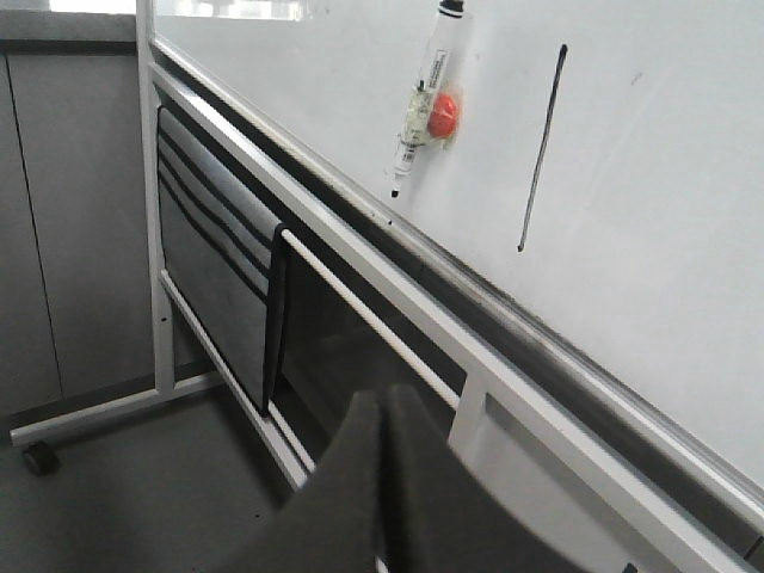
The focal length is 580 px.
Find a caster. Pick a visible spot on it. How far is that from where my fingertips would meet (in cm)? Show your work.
Where the fingertips would meet: pixel (390, 432), depth ≈ 11.7 cm
Caster: pixel (42, 456), depth ≈ 119.0 cm
Forward = object depth − fingertip depth = 119.0 − 11.7 = 107.3 cm
Right of the fingertips ≈ -69.6 cm
Down from the fingertips ≈ 33.6 cm
Distance = √(forward² + right² + down²) = √(107.3² + (-69.6)² + 33.6²) = 132.2 cm
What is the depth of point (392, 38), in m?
0.425
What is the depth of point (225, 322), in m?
0.849
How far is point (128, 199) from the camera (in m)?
1.038
